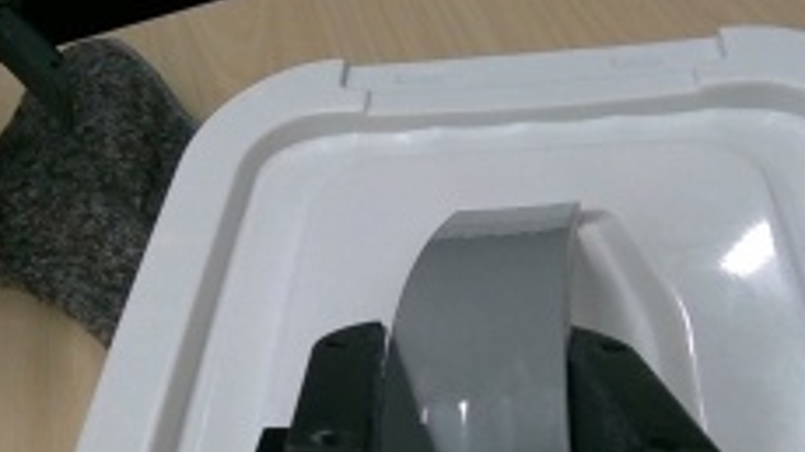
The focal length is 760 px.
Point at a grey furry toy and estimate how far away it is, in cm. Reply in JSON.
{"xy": [43, 211], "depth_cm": 32.5}
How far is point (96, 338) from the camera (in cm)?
33.0
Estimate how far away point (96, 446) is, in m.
0.155
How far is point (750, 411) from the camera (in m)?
0.142
